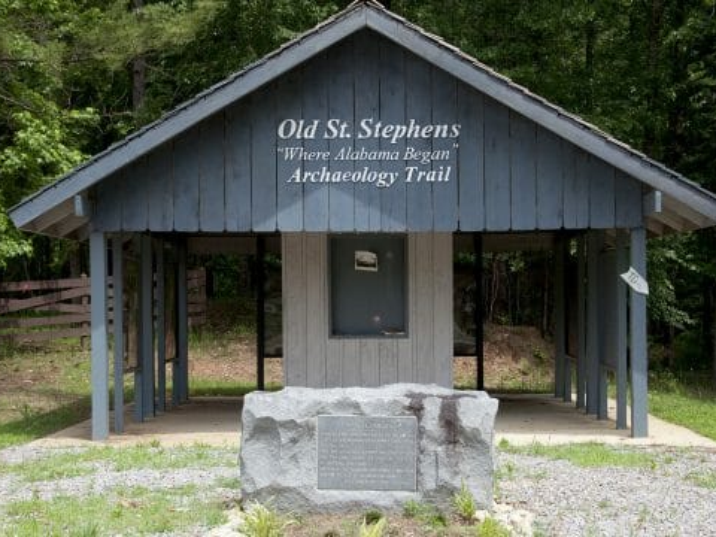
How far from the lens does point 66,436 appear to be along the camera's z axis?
12576mm

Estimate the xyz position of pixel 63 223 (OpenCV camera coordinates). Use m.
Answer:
(-3.78, -0.58, 13.25)

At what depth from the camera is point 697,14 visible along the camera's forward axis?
19.5m

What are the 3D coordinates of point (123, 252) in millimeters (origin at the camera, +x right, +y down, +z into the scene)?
(-2963, -197, 13007)

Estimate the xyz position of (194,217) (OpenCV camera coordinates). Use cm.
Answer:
(-193, -61, 1220)

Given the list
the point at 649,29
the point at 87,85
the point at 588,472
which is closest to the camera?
the point at 588,472

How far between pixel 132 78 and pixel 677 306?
1644cm

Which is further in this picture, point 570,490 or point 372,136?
point 372,136

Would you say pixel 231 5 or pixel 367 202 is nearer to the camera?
pixel 367 202

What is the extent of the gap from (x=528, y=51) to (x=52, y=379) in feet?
41.7

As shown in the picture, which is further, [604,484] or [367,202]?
[367,202]

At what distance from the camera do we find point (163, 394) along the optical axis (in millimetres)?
15382

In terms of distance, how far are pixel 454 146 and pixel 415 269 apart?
1.96 metres

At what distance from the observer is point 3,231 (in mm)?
22103

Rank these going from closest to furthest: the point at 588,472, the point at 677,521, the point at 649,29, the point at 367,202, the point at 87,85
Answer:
the point at 677,521
the point at 588,472
the point at 367,202
the point at 649,29
the point at 87,85

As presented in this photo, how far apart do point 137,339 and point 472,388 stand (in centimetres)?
935

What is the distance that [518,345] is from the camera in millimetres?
24933

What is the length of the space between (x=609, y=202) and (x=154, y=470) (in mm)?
6080

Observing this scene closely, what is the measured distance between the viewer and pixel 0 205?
22.4 metres

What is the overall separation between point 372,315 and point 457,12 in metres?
12.4

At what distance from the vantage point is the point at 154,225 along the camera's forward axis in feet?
40.0

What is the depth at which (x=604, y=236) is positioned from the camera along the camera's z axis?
47.5 ft

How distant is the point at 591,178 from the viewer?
12196 millimetres
